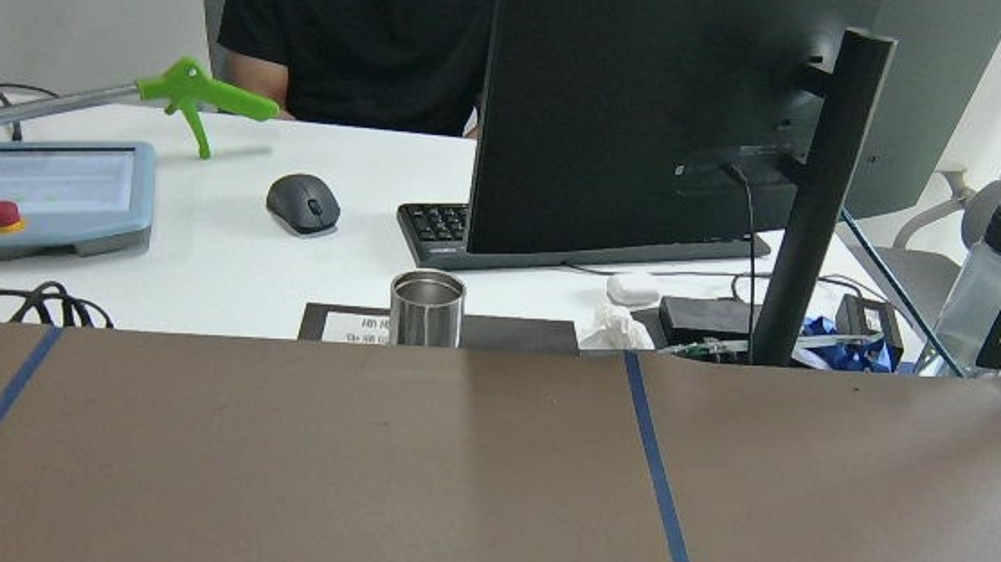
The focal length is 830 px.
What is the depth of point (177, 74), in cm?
96.3
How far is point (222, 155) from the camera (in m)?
1.051
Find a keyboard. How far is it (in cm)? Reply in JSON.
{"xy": [432, 227], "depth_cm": 94.2}
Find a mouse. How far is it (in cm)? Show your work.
Location: (301, 197)
Opposite edges: (287, 224), (322, 182)
Size in pixels = √((322 - 287)² + (224 - 182)²) = 55 px
Physical size ≈ 6.3 cm
Distance = focal length · physical size / size in pixels = 830 · 6.3 / 55 = 95.1 cm
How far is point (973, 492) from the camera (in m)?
0.565
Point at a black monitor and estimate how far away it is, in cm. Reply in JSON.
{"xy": [645, 60], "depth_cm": 60.6}
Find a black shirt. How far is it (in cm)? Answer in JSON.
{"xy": [380, 35], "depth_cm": 130.0}
